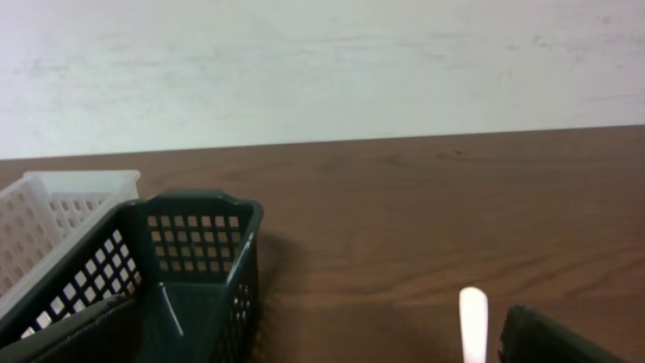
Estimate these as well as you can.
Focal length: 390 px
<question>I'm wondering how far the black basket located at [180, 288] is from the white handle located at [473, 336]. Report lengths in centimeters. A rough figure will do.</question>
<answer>About 25 centimeters.</answer>
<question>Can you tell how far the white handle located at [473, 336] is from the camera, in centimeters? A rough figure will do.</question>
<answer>Close to 29 centimeters.</answer>
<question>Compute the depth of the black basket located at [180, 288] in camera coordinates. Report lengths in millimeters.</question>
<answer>Its depth is about 344 millimeters.</answer>
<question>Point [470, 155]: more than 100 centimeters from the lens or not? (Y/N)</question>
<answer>N</answer>
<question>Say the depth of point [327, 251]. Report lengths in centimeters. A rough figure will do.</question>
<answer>39 centimeters from the camera.</answer>
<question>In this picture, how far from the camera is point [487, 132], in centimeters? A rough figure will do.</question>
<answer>Maybe 62 centimeters.</answer>
